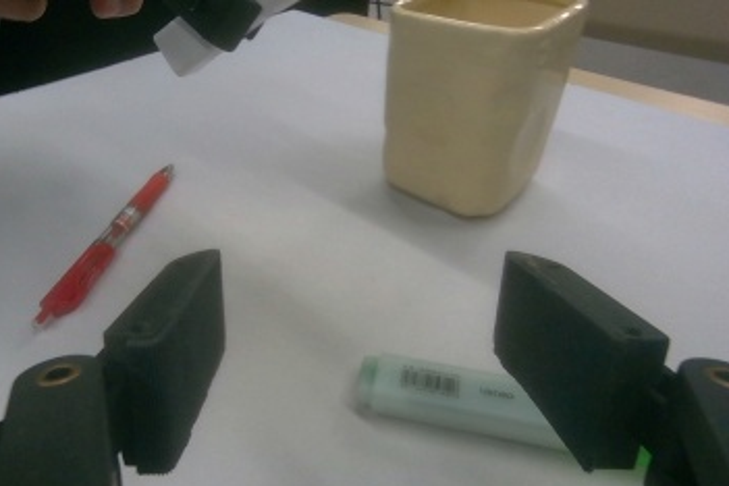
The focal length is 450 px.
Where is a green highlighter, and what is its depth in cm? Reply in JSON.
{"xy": [451, 399], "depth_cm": 17.3}
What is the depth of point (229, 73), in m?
0.466
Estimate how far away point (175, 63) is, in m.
0.200
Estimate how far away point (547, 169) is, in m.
0.315
